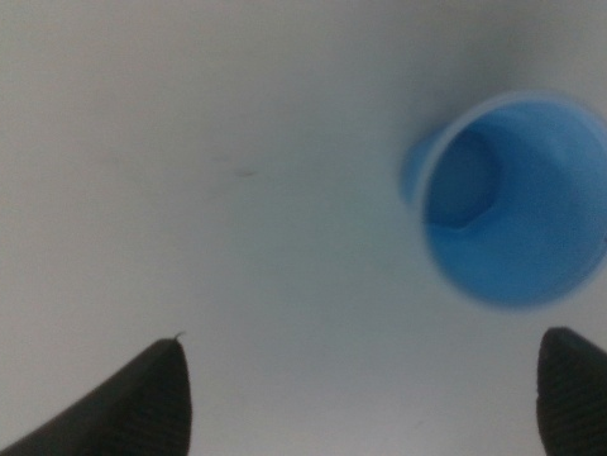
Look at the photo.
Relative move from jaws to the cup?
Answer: right by 2.7 inches, then up by 0.0 inches, then forward by 5.3 inches
